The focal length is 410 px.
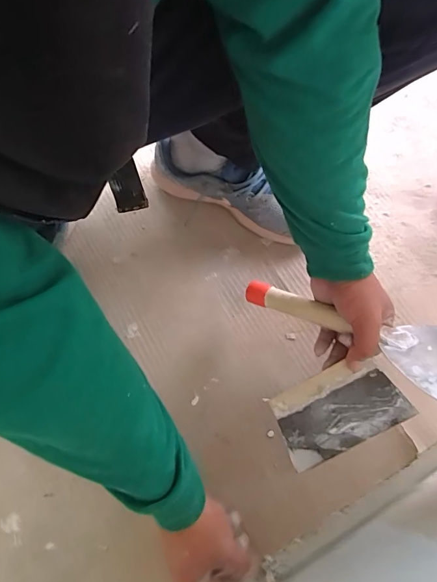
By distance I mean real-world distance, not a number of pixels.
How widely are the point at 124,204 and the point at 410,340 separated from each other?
0.31 m

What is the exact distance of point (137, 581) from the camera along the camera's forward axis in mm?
438

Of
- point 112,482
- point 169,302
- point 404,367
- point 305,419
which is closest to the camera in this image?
point 112,482

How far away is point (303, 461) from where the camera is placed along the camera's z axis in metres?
0.46

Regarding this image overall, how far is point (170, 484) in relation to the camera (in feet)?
1.13

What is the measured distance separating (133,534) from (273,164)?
0.42m

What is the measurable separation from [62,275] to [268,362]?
13.36 inches

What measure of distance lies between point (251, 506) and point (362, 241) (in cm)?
32.0

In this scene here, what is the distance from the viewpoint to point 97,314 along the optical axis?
27.8 centimetres

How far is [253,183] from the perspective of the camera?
0.54m

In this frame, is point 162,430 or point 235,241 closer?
point 162,430

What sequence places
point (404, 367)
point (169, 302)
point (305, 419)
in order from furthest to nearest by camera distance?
point (169, 302) → point (305, 419) → point (404, 367)

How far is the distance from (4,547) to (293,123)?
0.53m

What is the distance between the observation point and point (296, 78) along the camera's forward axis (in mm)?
255

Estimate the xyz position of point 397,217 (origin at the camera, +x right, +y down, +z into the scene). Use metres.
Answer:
(0.276, -0.114, 0.631)

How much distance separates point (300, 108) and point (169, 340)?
36.2 centimetres

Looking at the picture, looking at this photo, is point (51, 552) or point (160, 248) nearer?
point (51, 552)

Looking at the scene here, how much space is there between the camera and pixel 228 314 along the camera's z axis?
559 millimetres

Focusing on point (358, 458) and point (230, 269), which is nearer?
point (358, 458)

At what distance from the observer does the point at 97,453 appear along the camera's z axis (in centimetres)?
29.3

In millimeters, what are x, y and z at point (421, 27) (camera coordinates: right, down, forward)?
(129, -167, 260)

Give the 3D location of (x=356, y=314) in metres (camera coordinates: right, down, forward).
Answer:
(0.140, 0.024, 0.415)

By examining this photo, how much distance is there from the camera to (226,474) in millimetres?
482
